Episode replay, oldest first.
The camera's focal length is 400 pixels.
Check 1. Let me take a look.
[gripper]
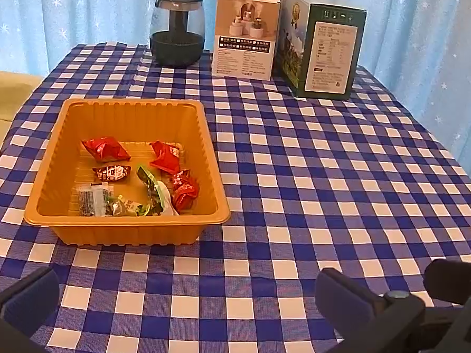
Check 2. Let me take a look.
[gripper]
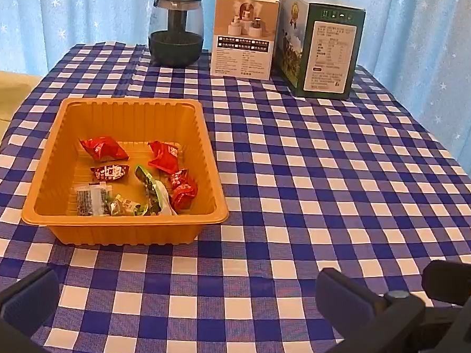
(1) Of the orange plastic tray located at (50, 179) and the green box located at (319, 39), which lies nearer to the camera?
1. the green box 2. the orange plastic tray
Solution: 2
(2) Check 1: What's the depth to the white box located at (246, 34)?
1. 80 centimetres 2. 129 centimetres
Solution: 1
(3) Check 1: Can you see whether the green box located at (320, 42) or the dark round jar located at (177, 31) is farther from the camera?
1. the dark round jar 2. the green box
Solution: 1
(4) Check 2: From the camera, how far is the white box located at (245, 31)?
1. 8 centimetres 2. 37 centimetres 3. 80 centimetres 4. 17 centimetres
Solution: 3
